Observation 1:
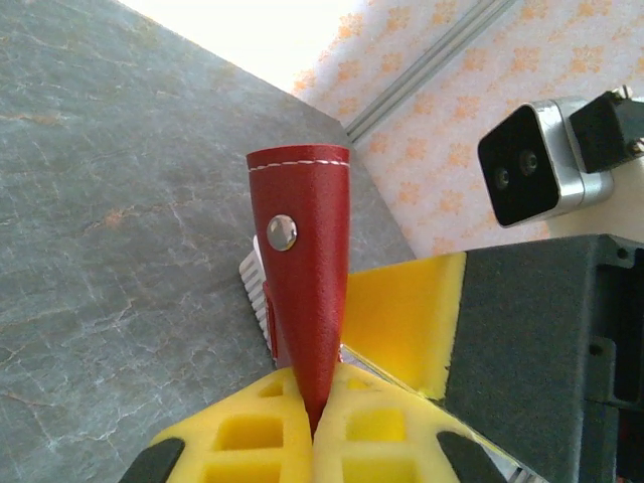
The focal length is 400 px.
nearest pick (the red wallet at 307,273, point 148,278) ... red wallet at 307,273
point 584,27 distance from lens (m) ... 0.654
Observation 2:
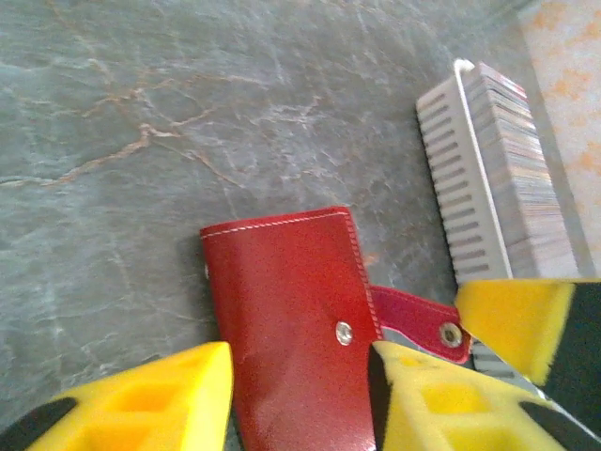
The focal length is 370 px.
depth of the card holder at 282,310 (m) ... 0.136
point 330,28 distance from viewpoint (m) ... 0.240
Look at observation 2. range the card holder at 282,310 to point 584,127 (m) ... 0.715
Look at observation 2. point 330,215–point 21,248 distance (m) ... 0.111
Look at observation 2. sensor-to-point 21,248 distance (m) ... 0.106
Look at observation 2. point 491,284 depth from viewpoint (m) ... 0.138
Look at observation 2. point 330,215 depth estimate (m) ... 0.163
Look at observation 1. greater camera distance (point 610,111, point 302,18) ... point 302,18
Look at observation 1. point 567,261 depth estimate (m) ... 0.090
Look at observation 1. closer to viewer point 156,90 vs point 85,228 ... point 85,228
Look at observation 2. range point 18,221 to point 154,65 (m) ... 0.080
